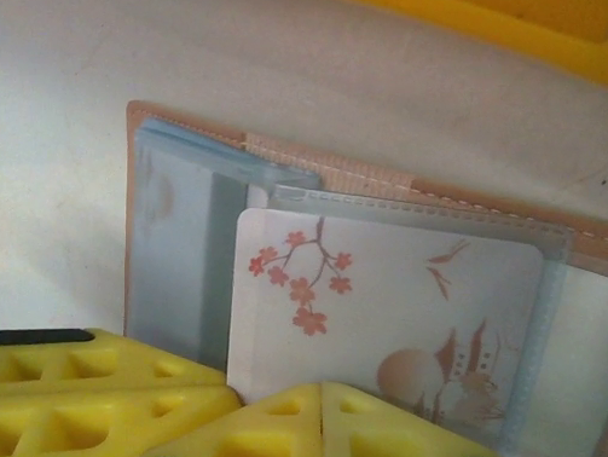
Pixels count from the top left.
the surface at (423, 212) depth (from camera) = 8.6 centimetres
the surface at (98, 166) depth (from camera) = 17.3 centimetres
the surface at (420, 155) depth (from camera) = 9.6 centimetres
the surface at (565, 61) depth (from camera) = 7.6 centimetres
